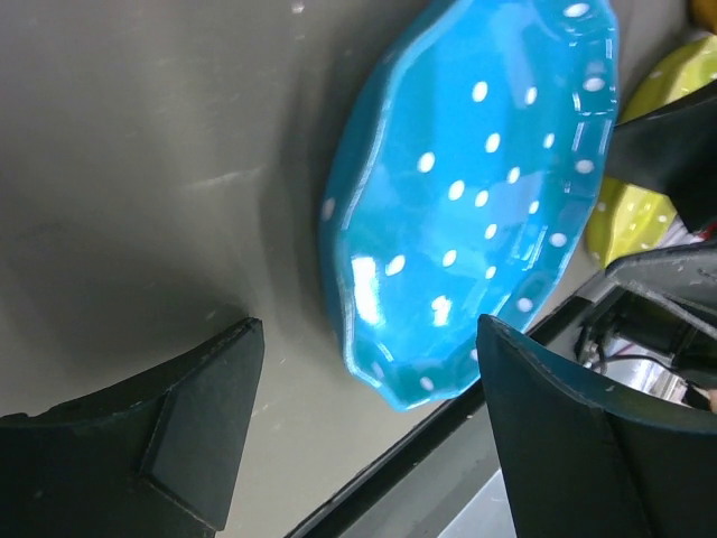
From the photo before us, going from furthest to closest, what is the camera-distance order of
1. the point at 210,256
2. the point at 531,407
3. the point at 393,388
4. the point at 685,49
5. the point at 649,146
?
the point at 685,49
the point at 649,146
the point at 393,388
the point at 210,256
the point at 531,407

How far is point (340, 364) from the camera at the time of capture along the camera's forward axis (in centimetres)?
19.2

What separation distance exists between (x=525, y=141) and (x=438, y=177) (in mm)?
65

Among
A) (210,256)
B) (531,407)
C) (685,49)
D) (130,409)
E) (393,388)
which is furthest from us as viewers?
(685,49)

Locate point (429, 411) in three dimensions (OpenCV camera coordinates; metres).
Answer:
(0.041, 0.089, 0.274)

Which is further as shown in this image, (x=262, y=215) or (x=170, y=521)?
(x=262, y=215)

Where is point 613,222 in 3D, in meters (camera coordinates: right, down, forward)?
(0.183, -0.035, 0.319)

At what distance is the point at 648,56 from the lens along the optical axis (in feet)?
0.954

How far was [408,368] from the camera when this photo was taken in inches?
8.21

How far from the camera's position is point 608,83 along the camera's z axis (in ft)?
0.697

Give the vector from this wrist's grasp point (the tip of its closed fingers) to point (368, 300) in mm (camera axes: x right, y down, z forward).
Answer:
(1, -7, 24)

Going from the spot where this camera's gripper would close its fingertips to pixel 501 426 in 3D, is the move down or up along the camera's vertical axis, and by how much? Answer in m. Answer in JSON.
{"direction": "down", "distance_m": 0.024}

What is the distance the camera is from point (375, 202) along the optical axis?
154 millimetres

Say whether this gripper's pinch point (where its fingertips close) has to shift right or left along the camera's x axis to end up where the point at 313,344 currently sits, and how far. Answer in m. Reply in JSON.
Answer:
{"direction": "left", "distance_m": 0.021}

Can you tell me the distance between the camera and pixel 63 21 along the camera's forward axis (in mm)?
86

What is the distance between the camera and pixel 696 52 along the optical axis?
293mm

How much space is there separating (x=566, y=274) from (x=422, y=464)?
186 mm

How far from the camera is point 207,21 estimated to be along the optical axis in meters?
0.103

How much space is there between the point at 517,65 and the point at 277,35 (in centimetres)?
11.0

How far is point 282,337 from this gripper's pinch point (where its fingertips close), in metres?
0.034

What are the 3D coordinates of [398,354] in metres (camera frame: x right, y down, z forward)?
(0.016, 0.039, 0.202)

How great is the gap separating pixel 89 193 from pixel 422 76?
0.106 m

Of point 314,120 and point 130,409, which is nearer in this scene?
point 130,409

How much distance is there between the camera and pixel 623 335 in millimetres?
482

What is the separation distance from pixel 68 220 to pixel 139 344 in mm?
41

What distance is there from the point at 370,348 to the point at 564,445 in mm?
105

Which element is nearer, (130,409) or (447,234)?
(130,409)
